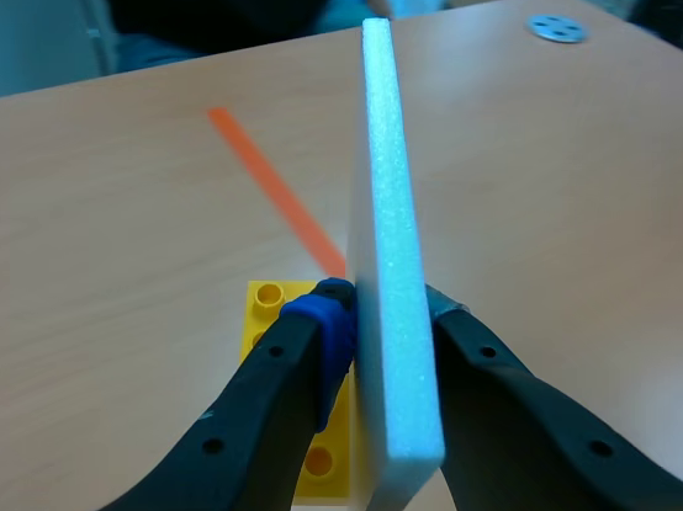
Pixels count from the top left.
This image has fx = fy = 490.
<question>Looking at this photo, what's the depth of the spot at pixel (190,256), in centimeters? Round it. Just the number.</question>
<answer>34</answer>
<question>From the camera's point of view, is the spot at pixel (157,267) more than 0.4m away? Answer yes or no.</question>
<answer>No</answer>
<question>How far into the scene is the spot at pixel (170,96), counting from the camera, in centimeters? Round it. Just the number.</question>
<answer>47</answer>
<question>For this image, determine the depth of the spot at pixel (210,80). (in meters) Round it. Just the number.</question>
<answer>0.49</answer>
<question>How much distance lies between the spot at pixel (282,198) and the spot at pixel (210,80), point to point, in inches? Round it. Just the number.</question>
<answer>7</answer>
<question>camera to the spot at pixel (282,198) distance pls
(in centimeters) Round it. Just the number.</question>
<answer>39</answer>
